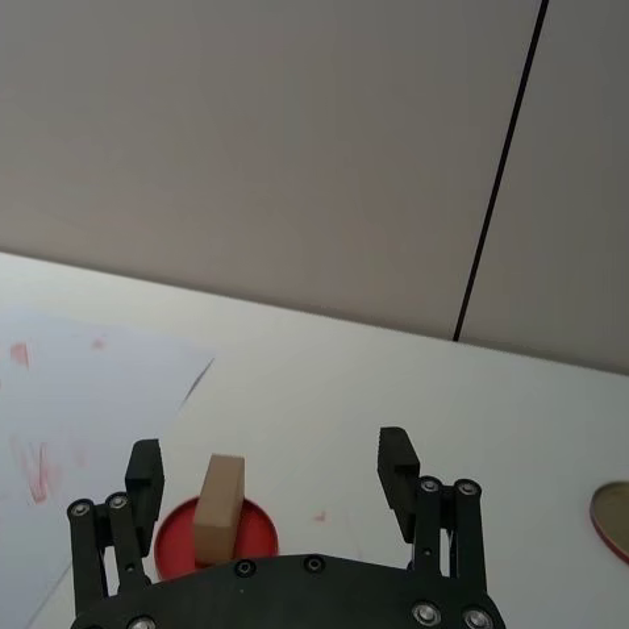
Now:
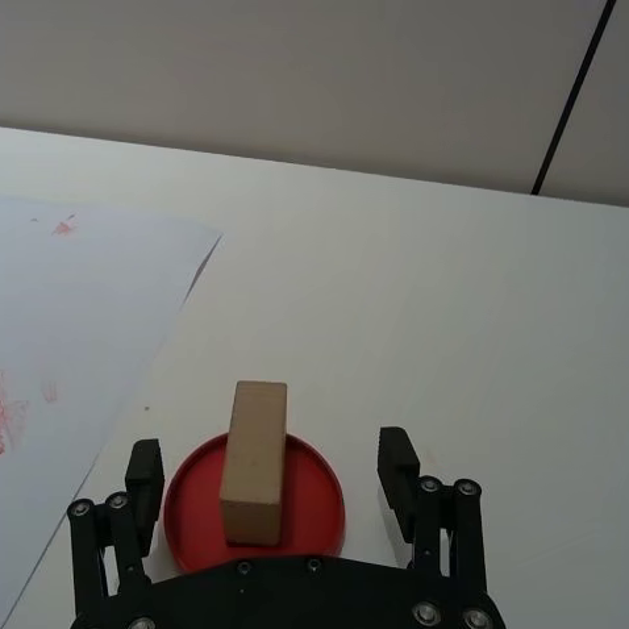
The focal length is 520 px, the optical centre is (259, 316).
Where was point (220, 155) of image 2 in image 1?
[221, 296]
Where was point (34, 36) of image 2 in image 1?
[93, 204]
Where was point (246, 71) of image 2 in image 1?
[243, 239]
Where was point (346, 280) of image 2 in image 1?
[304, 394]
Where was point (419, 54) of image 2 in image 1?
[363, 238]
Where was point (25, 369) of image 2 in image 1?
[65, 442]
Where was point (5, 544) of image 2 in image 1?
[43, 560]
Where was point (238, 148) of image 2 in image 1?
[235, 291]
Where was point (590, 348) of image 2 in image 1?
[474, 451]
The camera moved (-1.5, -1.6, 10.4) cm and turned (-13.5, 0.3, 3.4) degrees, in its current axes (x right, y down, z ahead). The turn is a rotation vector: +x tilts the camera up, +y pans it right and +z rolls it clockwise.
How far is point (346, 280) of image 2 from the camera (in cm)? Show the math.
Match in image 1: (304, 394)
Lens distortion: small
With the camera's turn undone = (304, 394) rotated by (13.5, -0.3, -3.4) degrees = (302, 268)
Shift in x = 302 − 346 = -44 px
Pixels from centre = 302 − 259 = 43 px
Depth = (focal length × move right − pixels from centre × move ahead) ÷ shift = (520 × (-1.5) − 43 × 10.4) ÷ (-44) = (-780 − 447.2) ÷ (-44) = -1227.2 ÷ (-44) = 27.9 cm
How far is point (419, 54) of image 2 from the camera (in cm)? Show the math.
Match in image 1: (363, 238)
Lens distortion: small
With the camera's turn undone = (363, 238) rotated by (13.5, -0.3, -3.4) degrees = (358, 99)
Shift in x = 358 − 419 = -61 px
Pixels from centre = 358 − 259 = 99 px
Depth = (focal length × move right − pixels from centre × move ahead) ÷ shift = (520 × (-1.5) − 99 × 10.4) ÷ (-61) = (-780 − 1029.6) ÷ (-61) = -1809.6 ÷ (-61) = 29.7 cm
